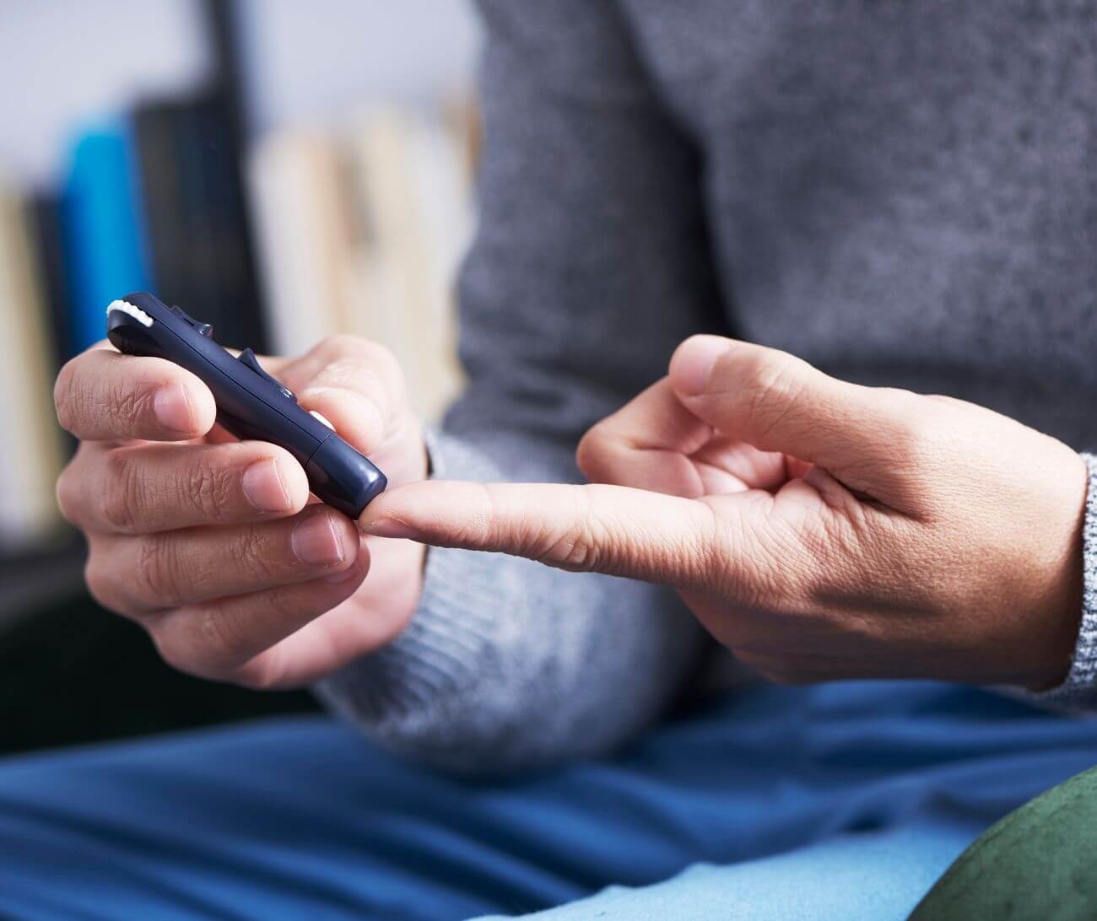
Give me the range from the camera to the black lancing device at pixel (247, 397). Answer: Its depth is about 18.2 inches.
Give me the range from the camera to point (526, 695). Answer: Its depth is about 24.7 inches.
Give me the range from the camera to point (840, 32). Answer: Its depth is about 25.2 inches.
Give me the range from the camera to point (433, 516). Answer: Its depth is about 17.4 inches.
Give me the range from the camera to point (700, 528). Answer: Its depth is about 18.4 inches.
